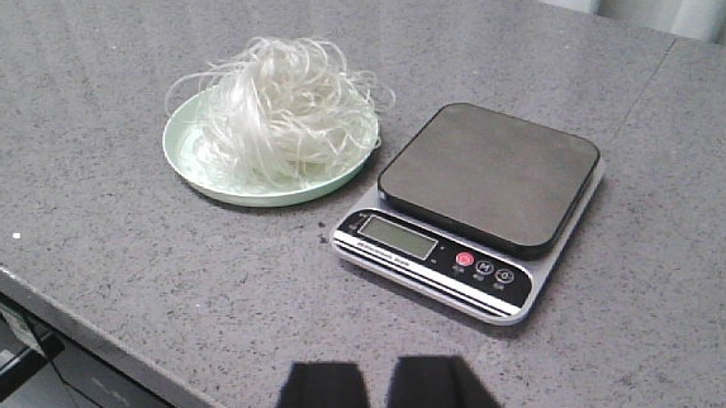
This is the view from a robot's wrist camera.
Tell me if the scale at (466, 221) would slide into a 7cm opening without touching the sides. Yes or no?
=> no
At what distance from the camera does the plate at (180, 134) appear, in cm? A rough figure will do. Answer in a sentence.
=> From where the picture was taken, the plate at (180, 134) is about 55cm away.
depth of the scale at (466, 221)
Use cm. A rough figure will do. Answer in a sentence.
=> The scale at (466, 221) sits 43cm from the camera.
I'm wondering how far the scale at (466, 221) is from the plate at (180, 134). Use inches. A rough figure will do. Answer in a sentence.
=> Between the plate at (180, 134) and the scale at (466, 221), the distance is 11in.
